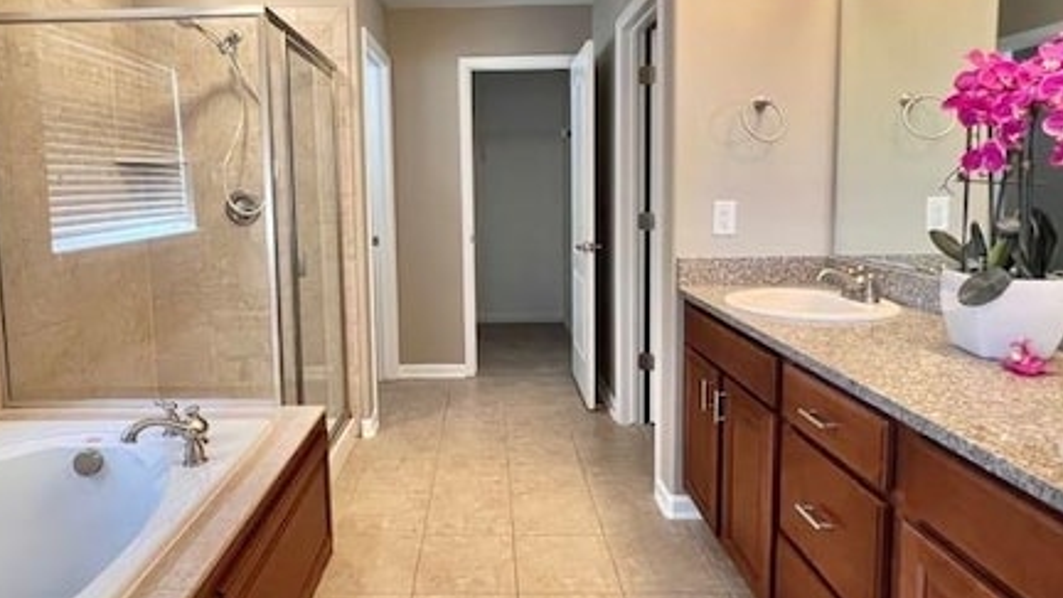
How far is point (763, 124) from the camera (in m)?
2.312
